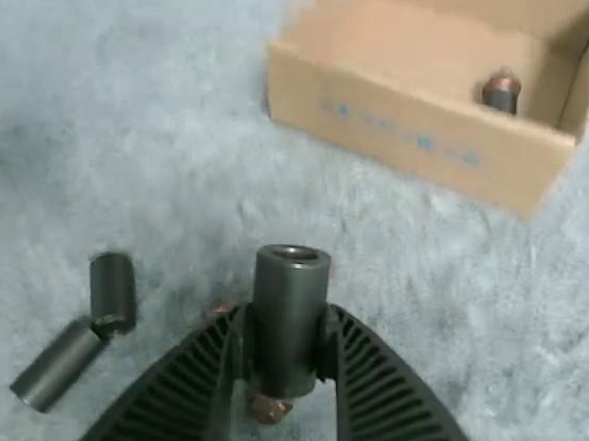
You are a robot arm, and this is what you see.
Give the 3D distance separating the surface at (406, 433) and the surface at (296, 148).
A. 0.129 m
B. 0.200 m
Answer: B
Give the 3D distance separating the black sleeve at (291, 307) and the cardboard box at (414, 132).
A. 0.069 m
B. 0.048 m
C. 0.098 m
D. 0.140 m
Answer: D
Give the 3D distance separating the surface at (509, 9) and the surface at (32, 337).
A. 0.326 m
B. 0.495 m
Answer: A
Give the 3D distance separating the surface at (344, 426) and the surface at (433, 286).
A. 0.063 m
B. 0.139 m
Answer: B
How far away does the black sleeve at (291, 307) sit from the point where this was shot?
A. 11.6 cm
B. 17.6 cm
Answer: A
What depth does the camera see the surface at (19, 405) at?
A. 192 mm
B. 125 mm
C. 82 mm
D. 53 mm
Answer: A
